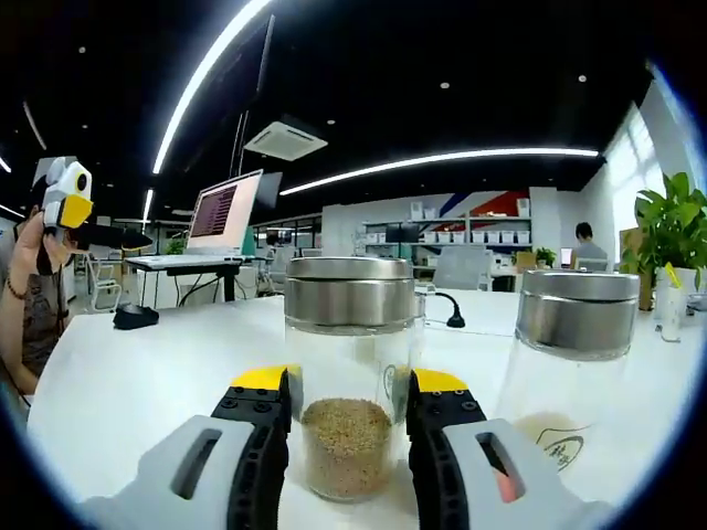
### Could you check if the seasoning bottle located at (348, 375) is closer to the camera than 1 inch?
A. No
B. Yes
A

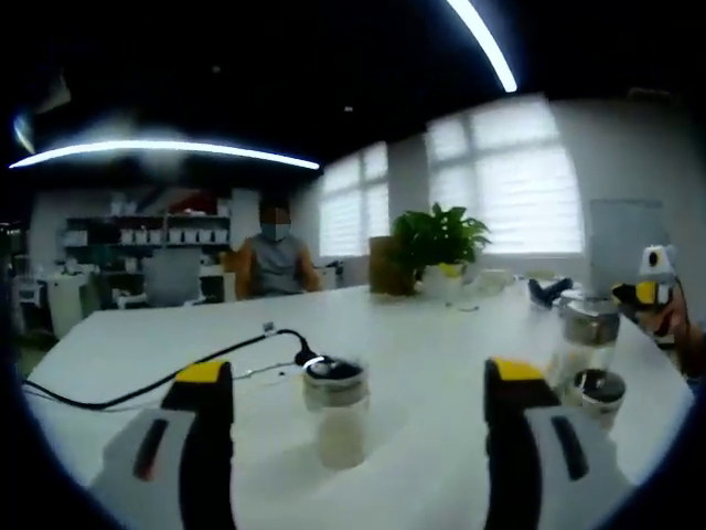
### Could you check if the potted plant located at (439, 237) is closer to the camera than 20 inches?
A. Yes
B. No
B

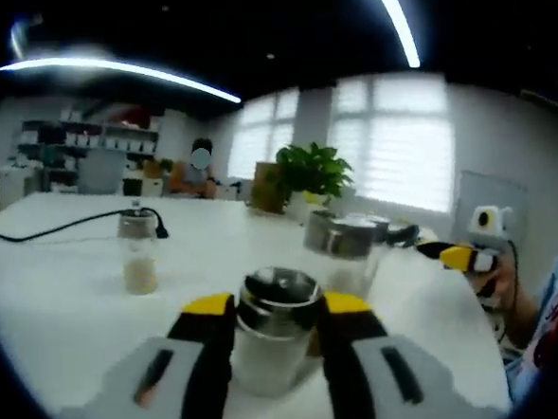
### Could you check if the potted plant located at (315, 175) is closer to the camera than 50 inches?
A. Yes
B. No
A

